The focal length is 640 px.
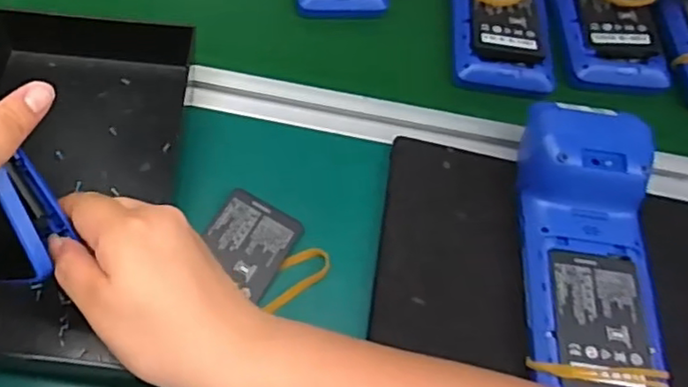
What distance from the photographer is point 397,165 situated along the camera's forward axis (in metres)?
0.505

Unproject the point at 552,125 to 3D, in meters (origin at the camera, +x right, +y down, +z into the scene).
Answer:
(0.141, -0.050, 0.483)

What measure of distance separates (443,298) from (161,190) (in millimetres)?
211

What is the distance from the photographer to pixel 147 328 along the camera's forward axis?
11.98 inches

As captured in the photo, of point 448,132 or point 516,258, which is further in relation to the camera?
point 448,132

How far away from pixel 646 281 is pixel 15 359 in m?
0.418

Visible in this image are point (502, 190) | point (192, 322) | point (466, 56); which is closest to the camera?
point (192, 322)

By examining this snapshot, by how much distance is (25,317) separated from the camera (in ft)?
1.320

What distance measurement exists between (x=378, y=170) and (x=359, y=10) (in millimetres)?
158

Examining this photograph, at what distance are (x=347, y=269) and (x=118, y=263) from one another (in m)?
0.196

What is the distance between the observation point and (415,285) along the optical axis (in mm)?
463

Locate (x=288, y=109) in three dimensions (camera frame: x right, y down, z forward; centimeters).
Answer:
(-4.7, -7.0, 52.5)

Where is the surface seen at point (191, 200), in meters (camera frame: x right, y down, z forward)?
(-0.114, 0.005, 0.468)

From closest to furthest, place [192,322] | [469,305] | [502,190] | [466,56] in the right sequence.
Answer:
[192,322] < [469,305] < [502,190] < [466,56]

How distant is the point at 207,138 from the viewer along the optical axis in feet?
1.620

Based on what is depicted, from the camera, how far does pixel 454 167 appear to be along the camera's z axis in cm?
51.2

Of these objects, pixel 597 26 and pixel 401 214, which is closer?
pixel 401 214

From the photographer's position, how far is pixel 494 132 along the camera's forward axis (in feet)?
1.767

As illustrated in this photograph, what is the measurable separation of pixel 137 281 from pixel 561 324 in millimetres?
280

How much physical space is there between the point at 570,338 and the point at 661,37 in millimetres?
307

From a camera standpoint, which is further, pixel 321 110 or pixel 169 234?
pixel 321 110

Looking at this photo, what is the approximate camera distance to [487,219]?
493 millimetres

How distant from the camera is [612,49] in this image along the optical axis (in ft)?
2.009
